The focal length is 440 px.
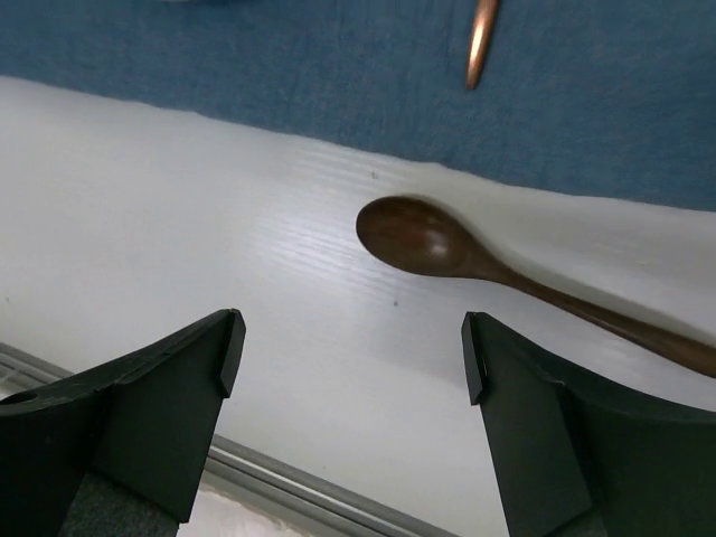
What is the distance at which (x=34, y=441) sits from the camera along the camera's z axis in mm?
62

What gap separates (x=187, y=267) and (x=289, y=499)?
0.171 metres

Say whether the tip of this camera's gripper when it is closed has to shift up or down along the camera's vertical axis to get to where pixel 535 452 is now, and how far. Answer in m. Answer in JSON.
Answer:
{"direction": "down", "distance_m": 0.020}

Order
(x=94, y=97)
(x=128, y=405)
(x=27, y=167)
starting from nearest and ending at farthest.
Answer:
1. (x=128, y=405)
2. (x=94, y=97)
3. (x=27, y=167)

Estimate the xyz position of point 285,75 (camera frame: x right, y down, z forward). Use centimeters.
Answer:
(-3.4, -7.9, 18.2)

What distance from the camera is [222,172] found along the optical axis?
0.216 meters

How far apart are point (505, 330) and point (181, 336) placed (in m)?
0.088

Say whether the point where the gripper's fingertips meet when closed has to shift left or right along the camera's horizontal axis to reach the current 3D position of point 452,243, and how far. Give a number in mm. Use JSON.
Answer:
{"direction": "right", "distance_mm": 40}

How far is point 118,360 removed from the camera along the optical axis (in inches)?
3.93

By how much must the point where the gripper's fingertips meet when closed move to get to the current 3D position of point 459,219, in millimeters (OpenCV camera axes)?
(44, -38, 35)

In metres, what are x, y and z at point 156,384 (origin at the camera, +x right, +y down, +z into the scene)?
(-0.047, 0.026, 0.096)

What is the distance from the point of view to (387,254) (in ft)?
0.611

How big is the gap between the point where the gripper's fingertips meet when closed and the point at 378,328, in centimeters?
7.1

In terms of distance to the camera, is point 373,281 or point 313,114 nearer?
point 313,114

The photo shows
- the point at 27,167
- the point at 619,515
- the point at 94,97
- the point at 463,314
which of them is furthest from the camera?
the point at 27,167

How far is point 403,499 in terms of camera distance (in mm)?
256

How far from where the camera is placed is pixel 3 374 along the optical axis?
14.31 inches

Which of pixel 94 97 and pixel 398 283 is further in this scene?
pixel 94 97

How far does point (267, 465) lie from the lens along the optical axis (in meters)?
0.288

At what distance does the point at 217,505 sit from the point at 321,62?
301 mm

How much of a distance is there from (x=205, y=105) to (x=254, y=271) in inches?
3.30

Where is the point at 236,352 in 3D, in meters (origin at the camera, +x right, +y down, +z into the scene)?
(-0.046, 0.031, 0.154)

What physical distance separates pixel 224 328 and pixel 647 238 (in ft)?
0.508

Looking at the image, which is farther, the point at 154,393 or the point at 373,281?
the point at 373,281

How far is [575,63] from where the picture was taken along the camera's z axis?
0.147 m

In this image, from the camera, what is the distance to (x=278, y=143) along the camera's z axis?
200 mm

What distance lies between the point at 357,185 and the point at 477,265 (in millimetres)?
62
